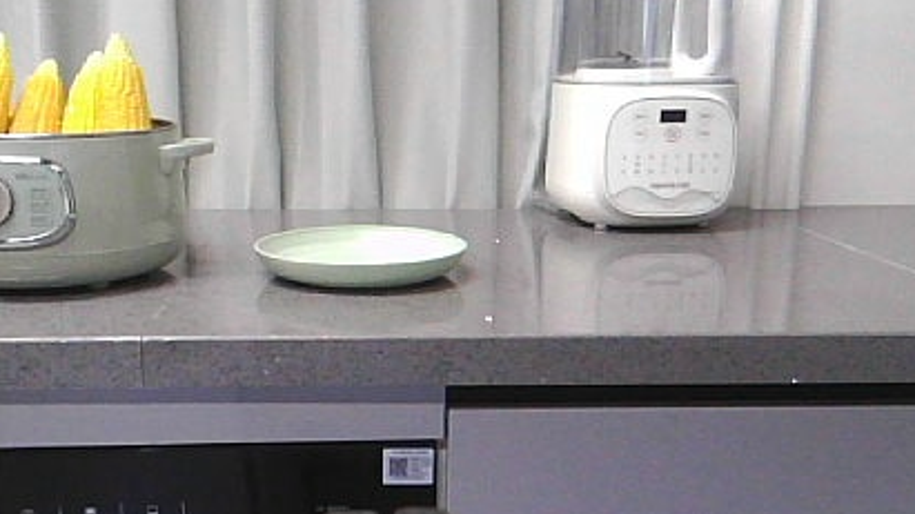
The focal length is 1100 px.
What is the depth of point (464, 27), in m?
1.36
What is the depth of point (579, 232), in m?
1.24
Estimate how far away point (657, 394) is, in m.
0.84
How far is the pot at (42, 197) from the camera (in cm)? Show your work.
Real size ≈ 12.2 cm
Opposite edges: (42, 134), (42, 285)
Size in the image = 285 − 134 = 151 px
Depth = focal length × real size ÷ size in the image = 1100 × 12.2 ÷ 151 = 88.9 cm
